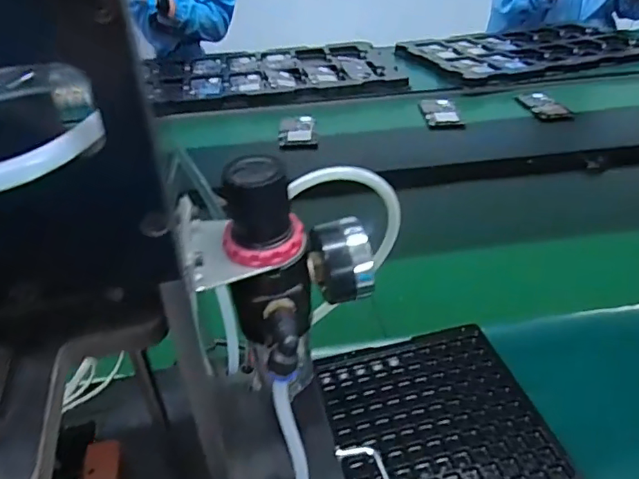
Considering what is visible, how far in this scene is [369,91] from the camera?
1055mm

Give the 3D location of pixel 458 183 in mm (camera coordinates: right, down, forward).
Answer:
(209, -85, 801)

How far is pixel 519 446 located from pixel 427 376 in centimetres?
8.5

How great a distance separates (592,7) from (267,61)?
99.2 cm

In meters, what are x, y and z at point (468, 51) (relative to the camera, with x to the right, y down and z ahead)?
(0.347, -0.437, 1.237)

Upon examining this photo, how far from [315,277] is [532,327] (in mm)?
361

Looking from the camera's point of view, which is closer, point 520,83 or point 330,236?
point 330,236

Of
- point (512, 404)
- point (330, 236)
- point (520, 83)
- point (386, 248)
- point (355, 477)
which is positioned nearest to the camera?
point (330, 236)

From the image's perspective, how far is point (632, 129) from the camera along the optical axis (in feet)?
3.256

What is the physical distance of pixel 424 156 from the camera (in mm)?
943

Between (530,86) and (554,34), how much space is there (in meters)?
0.401

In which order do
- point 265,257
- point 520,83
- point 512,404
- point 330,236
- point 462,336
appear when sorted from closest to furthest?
point 265,257 → point 330,236 → point 512,404 → point 462,336 → point 520,83

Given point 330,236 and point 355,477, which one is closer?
point 330,236

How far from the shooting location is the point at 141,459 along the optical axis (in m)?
0.311

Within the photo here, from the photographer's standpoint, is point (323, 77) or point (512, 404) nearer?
point (512, 404)

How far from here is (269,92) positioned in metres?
1.058

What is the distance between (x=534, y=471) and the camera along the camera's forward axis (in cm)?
36.9

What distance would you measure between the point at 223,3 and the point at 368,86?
1.907 ft

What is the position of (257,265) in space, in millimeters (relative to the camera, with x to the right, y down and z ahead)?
(-26, 11, 227)

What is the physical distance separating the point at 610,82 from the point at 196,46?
1012 mm

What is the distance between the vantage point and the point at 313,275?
10.20 inches

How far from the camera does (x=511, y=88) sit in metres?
1.061

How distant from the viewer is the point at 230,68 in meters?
1.202
